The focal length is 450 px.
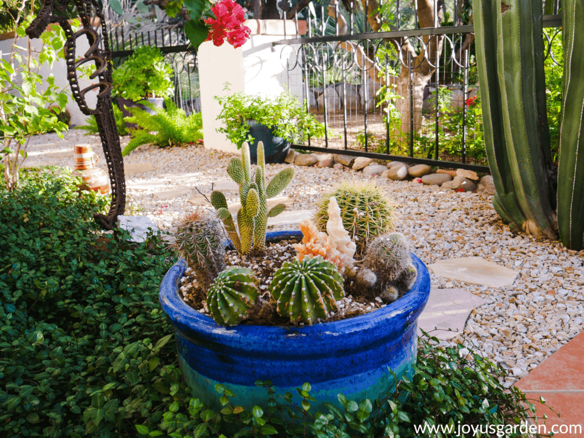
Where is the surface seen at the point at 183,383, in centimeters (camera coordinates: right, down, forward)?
(-31, 46, 128)

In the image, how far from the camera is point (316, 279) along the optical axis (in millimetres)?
1045

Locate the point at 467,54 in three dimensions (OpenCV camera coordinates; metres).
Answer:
(1.63, -1.52, 4.20)

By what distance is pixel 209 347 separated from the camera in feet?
3.64

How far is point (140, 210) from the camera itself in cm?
386

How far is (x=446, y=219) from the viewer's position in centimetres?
346

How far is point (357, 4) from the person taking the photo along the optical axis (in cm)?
979

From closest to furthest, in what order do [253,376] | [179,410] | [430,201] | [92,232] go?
[253,376], [179,410], [92,232], [430,201]

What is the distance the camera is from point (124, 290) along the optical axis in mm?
2070

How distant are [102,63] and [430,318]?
7.60 feet

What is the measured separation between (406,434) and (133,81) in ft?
25.4

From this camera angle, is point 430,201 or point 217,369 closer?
point 217,369

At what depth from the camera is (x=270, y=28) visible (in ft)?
18.7

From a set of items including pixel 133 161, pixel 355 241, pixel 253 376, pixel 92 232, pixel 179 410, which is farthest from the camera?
pixel 133 161

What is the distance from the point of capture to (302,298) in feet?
3.38

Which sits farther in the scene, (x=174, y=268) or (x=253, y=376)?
(x=174, y=268)

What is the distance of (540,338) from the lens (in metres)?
1.92

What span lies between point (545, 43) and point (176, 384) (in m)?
4.71

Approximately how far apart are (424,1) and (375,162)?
6.91ft

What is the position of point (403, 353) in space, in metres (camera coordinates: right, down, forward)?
(0.30, 0.36, 1.21)

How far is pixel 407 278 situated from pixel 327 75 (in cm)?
1204

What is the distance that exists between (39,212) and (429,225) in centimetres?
266

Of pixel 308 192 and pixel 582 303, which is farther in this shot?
pixel 308 192
